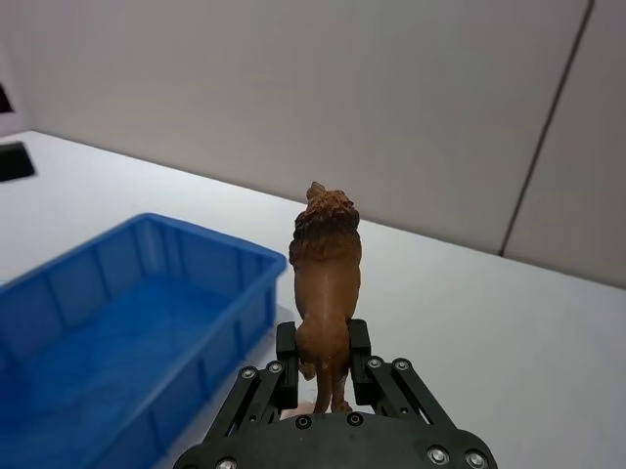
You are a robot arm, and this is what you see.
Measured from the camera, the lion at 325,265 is 17 centimetres away.
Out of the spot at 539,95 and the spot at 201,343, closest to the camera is the spot at 201,343.
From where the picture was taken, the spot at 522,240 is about 48 centimetres away.
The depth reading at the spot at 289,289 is 42 centimetres.
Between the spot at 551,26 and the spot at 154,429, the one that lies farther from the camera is the spot at 551,26.
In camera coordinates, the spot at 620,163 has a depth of 40 centimetres.
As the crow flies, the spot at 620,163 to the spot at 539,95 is 11 centimetres.
